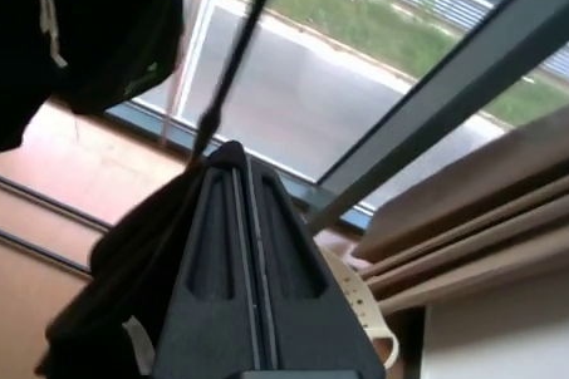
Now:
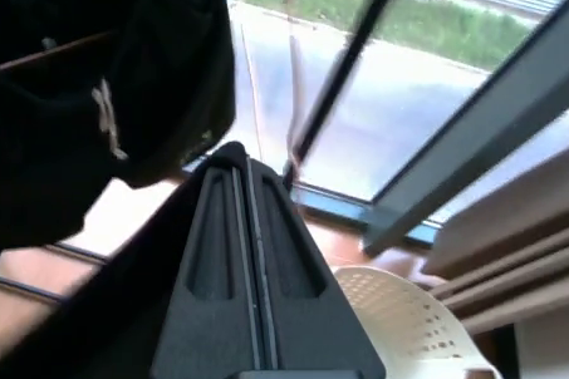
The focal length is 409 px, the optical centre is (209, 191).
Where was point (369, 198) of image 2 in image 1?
[315, 180]
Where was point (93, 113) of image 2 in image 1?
[36, 7]
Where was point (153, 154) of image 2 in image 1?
[96, 77]
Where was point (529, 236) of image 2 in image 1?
[445, 223]
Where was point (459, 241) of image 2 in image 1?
[387, 226]
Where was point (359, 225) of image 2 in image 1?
[302, 205]
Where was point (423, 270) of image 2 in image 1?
[354, 253]
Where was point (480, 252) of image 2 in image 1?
[403, 237]
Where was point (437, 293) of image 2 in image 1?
[363, 274]
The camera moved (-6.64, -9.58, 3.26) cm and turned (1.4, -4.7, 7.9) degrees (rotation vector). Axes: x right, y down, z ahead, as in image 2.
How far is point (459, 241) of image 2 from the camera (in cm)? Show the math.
Same point in image 1: (387, 226)
Lens distortion: small
With the camera's turn undone = (387, 226) rotated by (-1.4, 4.7, -7.9) degrees = (433, 209)
Parallax in y = 209 − 241 = -32 px
Pixels from centre = 209 − 191 = 18 px
Depth = (focal length × move down − pixels from centre × move ahead) / parallax = (409 × (-9.58) − 18 × 3.26) / (-32) = (-3918.22 − 58.68) / (-32) = -3976.9 / (-32) = 124.3 cm
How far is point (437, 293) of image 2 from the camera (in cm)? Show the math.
Same point in image 1: (363, 274)
Lens distortion: small
With the camera's turn undone = (363, 274) rotated by (-1.4, 4.7, -7.9) degrees = (415, 262)
Parallax in y = 262 − 293 = -31 px
Pixels from centre = 262 − 191 = 71 px
Depth = (focal length × move down − pixels from centre × move ahead) / parallax = (409 × (-9.58) − 71 × 3.26) / (-31) = (-3918.22 − 231.46) / (-31) = -4149.68 / (-31) = 133.9 cm
